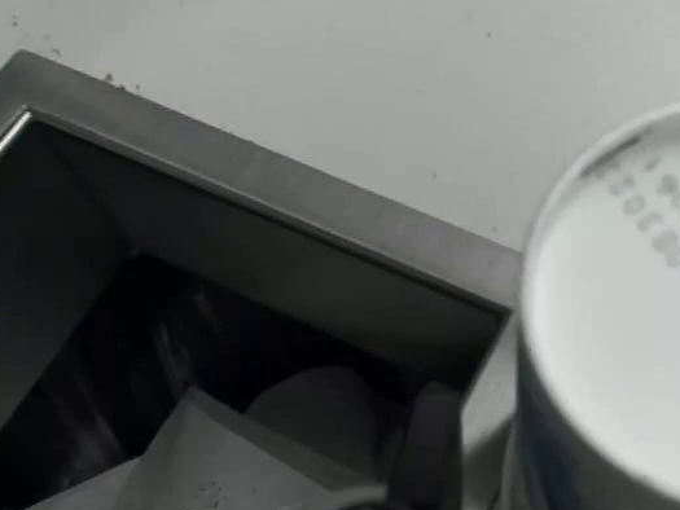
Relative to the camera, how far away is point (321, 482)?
1.231ft

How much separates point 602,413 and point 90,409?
0.406 metres

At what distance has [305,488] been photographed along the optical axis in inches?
14.76

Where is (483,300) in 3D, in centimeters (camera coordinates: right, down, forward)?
(3.7, 1.2, 24.3)

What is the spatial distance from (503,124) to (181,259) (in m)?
0.128

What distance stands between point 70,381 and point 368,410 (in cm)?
14.1

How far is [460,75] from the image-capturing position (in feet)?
0.928

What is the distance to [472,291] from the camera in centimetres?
24.5

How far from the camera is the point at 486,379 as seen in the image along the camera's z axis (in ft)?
0.753

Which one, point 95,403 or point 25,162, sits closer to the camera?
point 25,162

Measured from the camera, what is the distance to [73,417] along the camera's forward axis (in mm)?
483

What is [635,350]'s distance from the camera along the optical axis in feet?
0.380

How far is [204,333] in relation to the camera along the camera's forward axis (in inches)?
20.11

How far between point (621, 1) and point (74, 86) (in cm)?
16.3

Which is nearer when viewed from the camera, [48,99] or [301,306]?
[48,99]

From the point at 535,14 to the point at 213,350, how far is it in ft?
0.915

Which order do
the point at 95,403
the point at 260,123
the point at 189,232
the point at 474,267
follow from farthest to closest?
the point at 95,403
the point at 189,232
the point at 260,123
the point at 474,267

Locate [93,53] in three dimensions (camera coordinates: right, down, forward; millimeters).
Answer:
(-70, -59, 310)

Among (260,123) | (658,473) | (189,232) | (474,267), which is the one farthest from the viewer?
(189,232)

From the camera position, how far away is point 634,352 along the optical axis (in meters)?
0.115

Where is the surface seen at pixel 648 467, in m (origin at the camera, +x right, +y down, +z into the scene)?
(0.037, 0.026, 0.109)

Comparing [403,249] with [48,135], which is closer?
[403,249]

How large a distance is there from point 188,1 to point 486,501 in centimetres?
18.4
